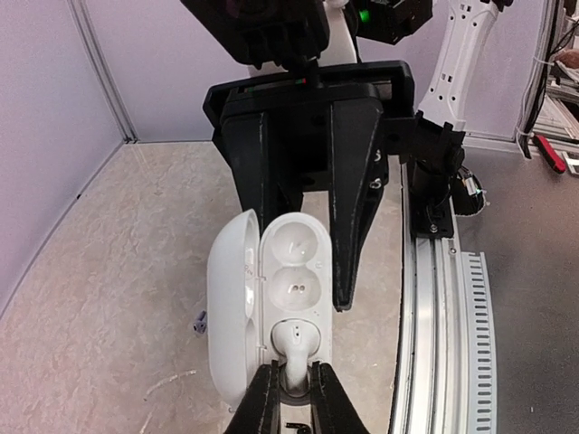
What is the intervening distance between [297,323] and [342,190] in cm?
4.9

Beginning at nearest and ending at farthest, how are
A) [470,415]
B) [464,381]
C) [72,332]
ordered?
[470,415]
[464,381]
[72,332]

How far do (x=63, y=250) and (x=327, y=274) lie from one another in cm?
64.8

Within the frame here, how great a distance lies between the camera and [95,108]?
70.3cm

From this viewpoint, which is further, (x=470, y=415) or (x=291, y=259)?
(x=470, y=415)

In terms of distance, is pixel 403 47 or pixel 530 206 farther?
pixel 403 47

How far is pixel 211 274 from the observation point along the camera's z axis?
0.305 ft

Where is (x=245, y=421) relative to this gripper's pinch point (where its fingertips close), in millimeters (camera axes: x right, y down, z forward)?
(-12, -3, -31)

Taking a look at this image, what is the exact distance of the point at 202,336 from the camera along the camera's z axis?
0.395m

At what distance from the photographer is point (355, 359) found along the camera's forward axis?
353mm

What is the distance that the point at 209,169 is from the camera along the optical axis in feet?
2.104

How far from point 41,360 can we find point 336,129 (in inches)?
22.25

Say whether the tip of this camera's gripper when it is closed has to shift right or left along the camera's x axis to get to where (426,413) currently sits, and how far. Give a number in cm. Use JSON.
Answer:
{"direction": "right", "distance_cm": 15.3}

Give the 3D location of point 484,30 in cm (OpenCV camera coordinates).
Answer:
(25.1, -24.3, 31.1)

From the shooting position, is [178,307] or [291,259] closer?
[291,259]

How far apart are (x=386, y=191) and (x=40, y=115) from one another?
75.3 cm

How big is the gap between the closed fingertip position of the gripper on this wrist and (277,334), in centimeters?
1.5

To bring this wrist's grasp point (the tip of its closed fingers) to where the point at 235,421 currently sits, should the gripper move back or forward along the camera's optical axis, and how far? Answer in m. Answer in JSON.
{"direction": "back", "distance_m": 0.031}

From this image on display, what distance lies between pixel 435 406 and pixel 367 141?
1.091ft

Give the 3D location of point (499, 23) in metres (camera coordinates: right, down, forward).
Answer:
(0.393, -0.364, 0.432)

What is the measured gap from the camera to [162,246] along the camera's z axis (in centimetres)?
51.3

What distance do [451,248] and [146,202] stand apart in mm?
561

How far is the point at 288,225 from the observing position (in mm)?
104

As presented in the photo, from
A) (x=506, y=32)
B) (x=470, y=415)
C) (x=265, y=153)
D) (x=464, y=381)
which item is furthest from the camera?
(x=506, y=32)

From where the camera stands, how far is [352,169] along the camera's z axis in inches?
4.50

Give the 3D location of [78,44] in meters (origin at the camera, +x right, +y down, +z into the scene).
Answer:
(-0.532, -0.433, 0.594)

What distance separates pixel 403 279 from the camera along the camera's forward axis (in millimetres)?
425
